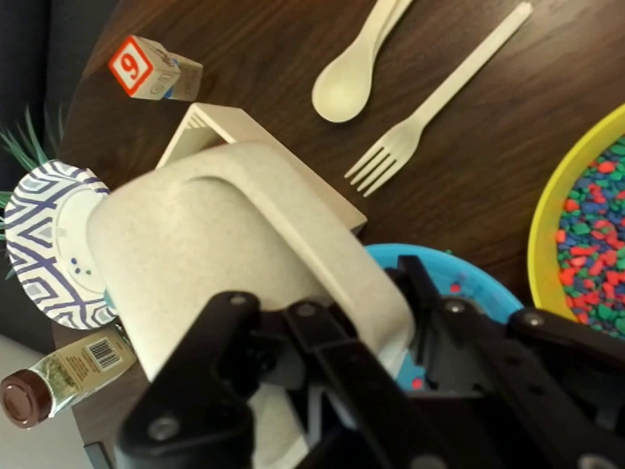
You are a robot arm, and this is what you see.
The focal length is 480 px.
depth to the spoon near 344,83 ... 12.7 inches.
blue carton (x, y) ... Not visible.
the fork distance to camera ... 12.5 inches.
true distance the surface at 150,129 to the surface at 469,150 ... 10.2 inches.
